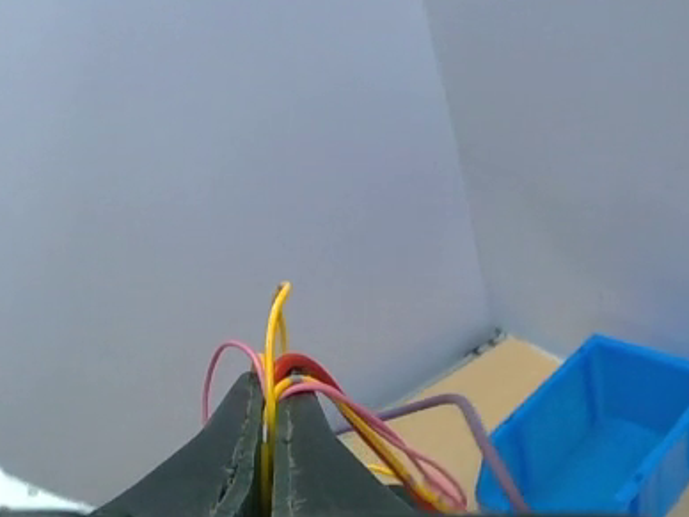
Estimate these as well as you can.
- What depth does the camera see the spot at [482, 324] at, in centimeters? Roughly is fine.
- 108 centimeters
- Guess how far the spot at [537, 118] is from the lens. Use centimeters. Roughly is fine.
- 81 centimeters
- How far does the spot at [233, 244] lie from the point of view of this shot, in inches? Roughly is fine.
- 32 inches
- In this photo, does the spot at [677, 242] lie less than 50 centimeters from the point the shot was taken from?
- no
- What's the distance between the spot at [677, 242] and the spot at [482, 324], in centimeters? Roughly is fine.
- 39 centimeters
